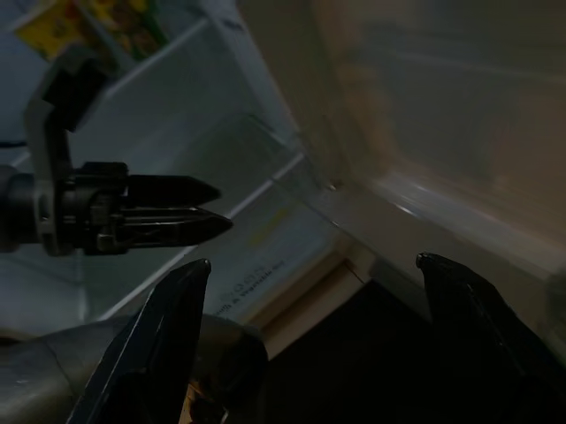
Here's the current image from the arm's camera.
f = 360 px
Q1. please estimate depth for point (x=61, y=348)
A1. Approx. 0.306 m

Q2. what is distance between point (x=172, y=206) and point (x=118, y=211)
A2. Approx. 0.036 m

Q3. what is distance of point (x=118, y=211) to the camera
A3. Approx. 0.236 m

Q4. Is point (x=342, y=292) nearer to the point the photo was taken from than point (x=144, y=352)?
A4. No

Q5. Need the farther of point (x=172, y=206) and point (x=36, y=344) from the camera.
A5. Point (x=36, y=344)

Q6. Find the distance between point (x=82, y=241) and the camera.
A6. Approx. 0.233 m

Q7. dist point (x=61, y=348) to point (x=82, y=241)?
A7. Approx. 0.136 m

